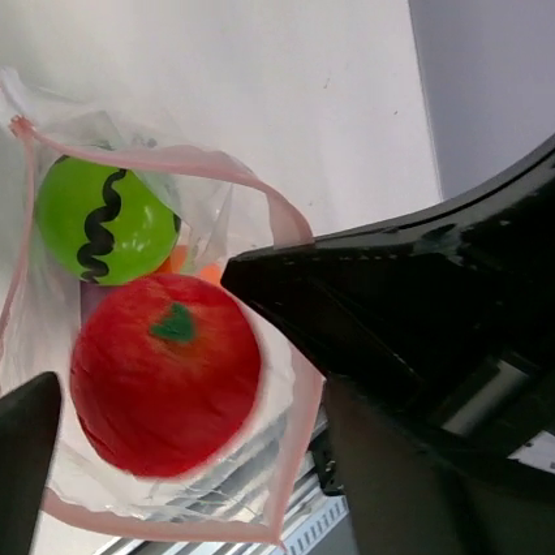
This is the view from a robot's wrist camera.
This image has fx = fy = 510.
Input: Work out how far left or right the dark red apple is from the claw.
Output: left 0.4 inches
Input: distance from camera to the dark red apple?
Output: 6.2 inches
